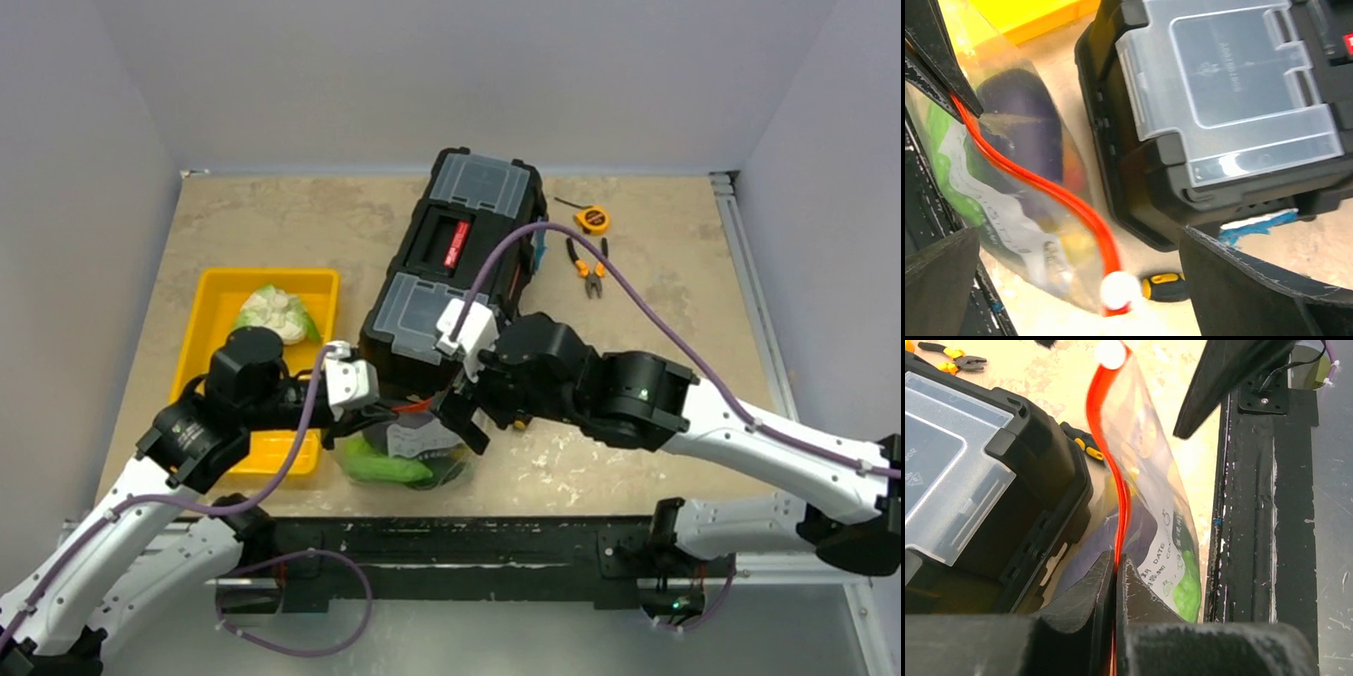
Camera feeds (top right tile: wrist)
From the wrist camera, does the white slider at (1119, 289) show up left or right of the gripper? -> Right, that's it.
What distance separates the white slider at (1119, 289) from the camera? In inches, please. Round it. -> I'd say 6 inches.
